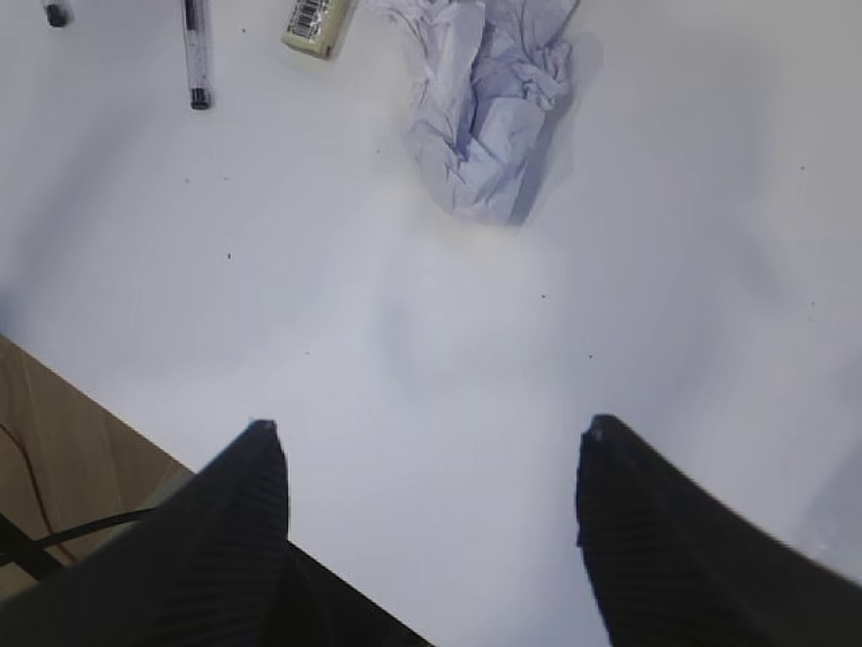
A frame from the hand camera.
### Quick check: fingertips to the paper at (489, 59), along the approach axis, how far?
0.194 meters.

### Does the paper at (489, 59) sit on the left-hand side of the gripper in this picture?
Nope.

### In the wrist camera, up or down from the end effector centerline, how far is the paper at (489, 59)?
Up 0.049 meters.

